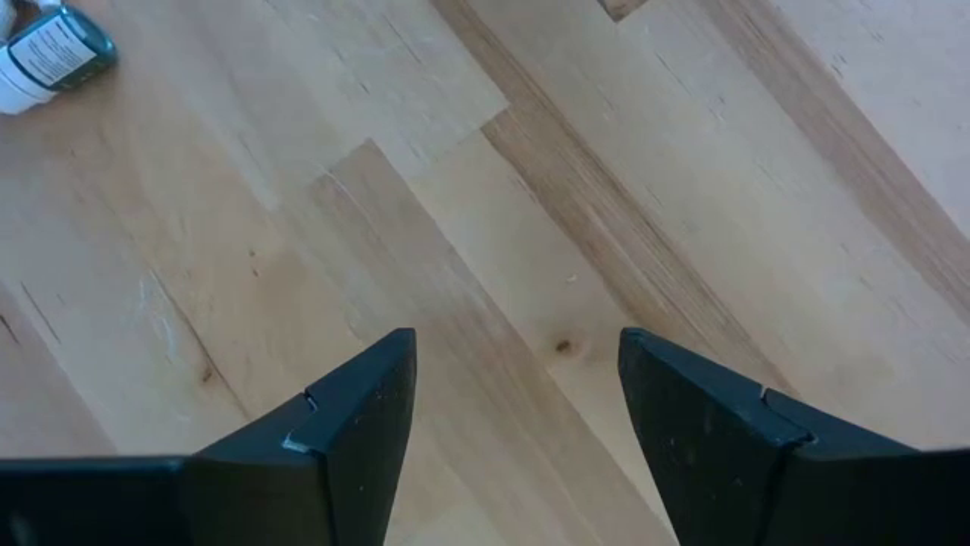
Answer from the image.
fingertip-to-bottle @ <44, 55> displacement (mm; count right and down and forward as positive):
[-150, -65, 75]
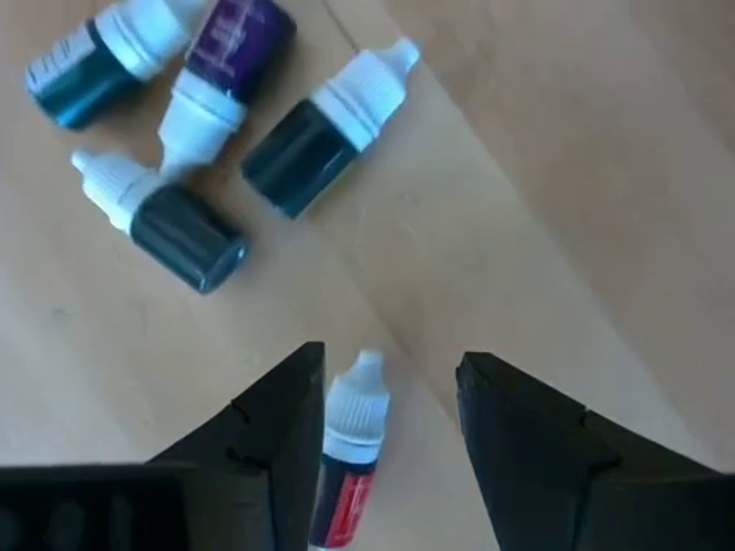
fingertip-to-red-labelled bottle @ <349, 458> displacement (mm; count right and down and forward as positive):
[-10, 27, 2]
